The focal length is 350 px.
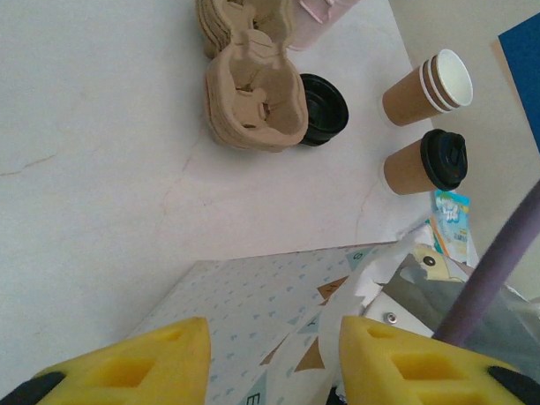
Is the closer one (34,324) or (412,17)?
(34,324)

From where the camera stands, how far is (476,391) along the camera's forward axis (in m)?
0.06

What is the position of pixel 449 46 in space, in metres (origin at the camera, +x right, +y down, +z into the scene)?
(0.352, -0.306, 0.678)

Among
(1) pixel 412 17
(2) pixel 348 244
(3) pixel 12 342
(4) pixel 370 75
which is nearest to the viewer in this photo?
(3) pixel 12 342

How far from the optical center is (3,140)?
28.5cm

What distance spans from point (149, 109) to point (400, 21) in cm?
57.1

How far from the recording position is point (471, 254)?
25.42 inches

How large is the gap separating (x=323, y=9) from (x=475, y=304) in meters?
0.43

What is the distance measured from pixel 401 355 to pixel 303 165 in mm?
399

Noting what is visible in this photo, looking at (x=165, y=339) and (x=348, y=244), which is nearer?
(x=165, y=339)

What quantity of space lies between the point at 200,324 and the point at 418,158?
458 millimetres

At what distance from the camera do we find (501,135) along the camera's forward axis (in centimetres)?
64.2

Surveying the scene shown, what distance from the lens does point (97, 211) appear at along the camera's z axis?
0.31m

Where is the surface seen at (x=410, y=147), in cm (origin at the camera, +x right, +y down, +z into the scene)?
(20.4, -7.9, 50.2)

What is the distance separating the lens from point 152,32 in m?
0.38

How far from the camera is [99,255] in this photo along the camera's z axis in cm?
30.5

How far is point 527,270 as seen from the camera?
65.7 cm

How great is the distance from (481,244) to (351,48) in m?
0.47

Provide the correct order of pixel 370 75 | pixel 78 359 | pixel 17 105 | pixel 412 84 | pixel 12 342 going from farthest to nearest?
pixel 370 75 > pixel 412 84 > pixel 17 105 > pixel 12 342 > pixel 78 359

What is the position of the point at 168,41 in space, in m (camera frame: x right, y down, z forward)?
(-0.115, -0.181, 0.390)

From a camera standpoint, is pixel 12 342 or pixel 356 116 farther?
pixel 356 116

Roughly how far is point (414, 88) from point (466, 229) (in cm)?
28.0

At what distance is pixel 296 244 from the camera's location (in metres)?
0.43
